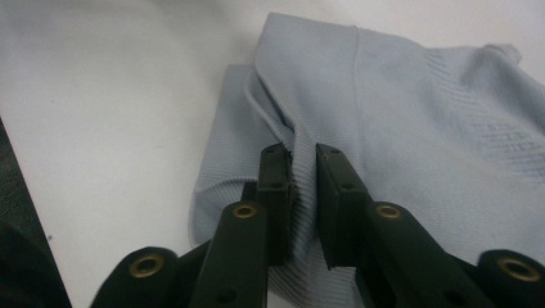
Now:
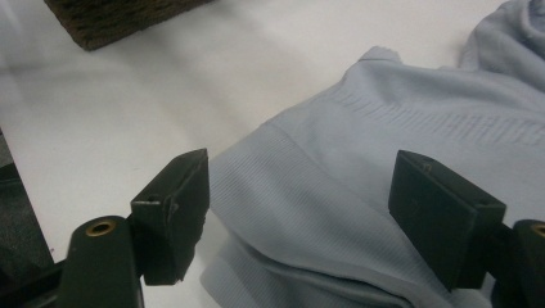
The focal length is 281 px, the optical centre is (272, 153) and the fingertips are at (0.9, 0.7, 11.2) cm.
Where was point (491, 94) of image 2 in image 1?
out of view
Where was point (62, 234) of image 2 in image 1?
[65, 217]
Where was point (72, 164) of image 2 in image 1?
[77, 127]
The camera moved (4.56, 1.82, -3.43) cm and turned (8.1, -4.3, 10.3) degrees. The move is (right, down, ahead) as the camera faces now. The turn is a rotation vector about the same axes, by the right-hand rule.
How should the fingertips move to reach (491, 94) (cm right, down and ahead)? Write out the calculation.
Same point in image 1: out of view, so can't triangulate
Estimated depth ≈ 18.0 cm
Right of the camera ≈ 14.3 cm
Down from the camera ≈ -3.9 cm
From the fingertips = (right, down, depth) − fingertips = (14.3, -3.9, 18.0) − (0.9, 0.7, 11.2) = (13.4, -4.6, 6.8) cm
Would the fingertips close on that exact spot? no
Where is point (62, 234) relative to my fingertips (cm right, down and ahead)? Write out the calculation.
Same point in image 1: (65, 217)
Lens distortion: small
Without the rotation = (65, 217) rotated by (-8.1, 4.3, -10.3) degrees = (104, 291)
Shift in y = 291 − 234 = 57 px
Pixels from centre = 291 − 153 = 138 px
Depth = (focal length × move down − pixels from centre × move ahead) / shift = (281 × 1.82 − 138 × (-3.43)) / 57 = (511.42 − (-473.34)) / 57 = 984.76 / 57 = 17.3 cm
Right of the camera ≈ -13.1 cm
Down from the camera ≈ 5.0 cm
From the fingertips = (right, down, depth) − fingertips = (-13.1, 5.0, 17.3) − (0.9, 0.7, 11.2) = (-14.0, 4.3, 6.1) cm
Would the fingertips close on that exact spot? no
